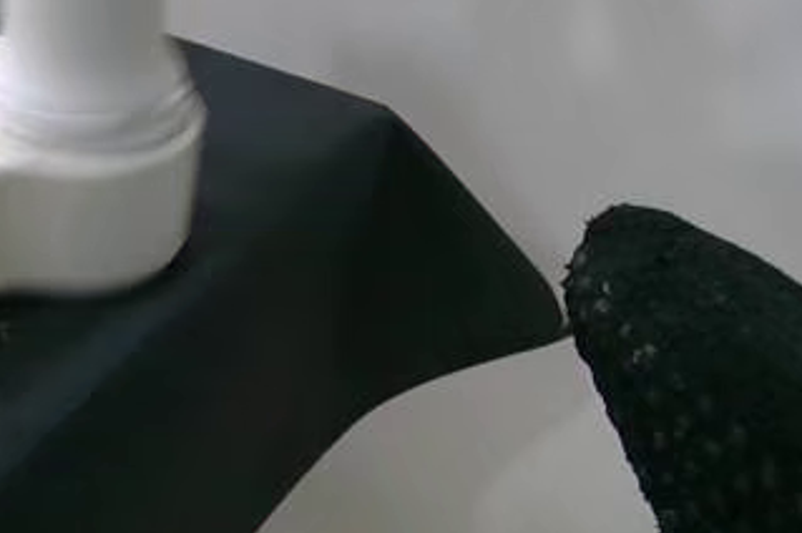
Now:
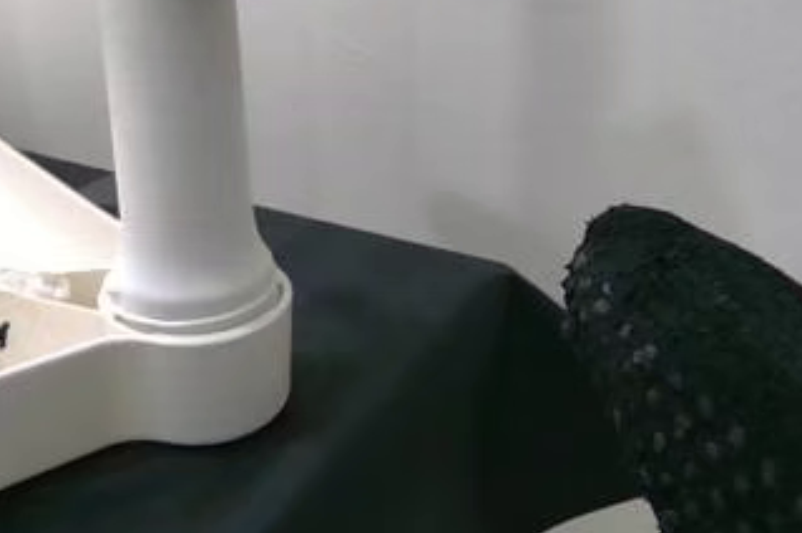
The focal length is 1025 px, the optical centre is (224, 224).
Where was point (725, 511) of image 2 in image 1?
on the gripper
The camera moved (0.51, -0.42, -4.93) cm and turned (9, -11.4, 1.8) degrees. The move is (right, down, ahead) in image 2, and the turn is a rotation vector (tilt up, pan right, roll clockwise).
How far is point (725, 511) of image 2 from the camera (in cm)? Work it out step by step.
Match in image 1: it moves with the camera, so can't triangulate
Estimated depth ~ 7.5 cm
